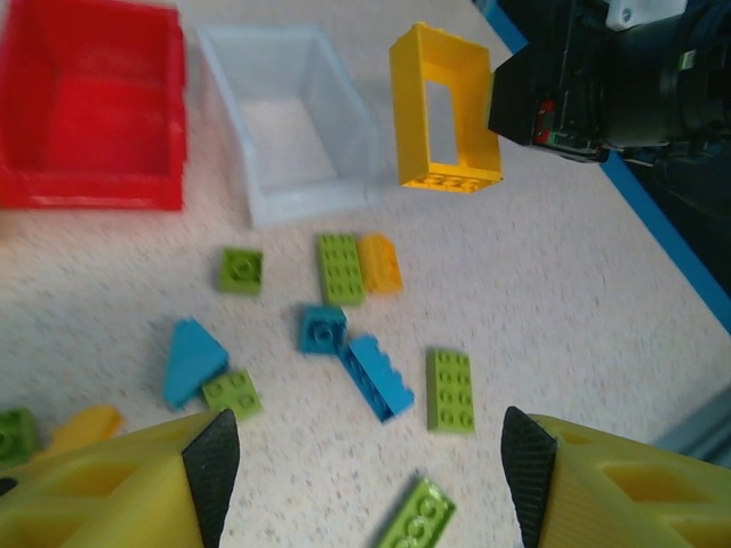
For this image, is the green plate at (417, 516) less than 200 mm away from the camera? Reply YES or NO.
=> NO
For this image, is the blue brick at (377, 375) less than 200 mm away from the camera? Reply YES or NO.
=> NO
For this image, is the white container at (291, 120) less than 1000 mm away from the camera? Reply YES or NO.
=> YES
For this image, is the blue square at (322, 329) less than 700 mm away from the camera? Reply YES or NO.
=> YES
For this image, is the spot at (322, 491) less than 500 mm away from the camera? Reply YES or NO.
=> YES
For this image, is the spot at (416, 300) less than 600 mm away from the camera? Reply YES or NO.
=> YES
